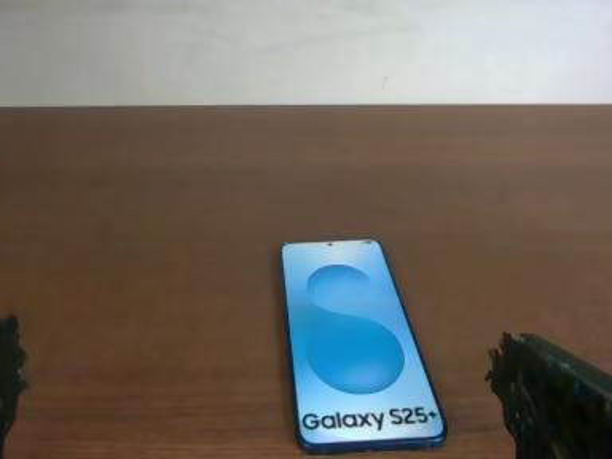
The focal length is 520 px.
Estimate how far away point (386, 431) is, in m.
0.259
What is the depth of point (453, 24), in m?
0.584
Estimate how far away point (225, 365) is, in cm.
30.2
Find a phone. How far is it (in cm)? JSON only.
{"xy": [368, 408], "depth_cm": 27.1}
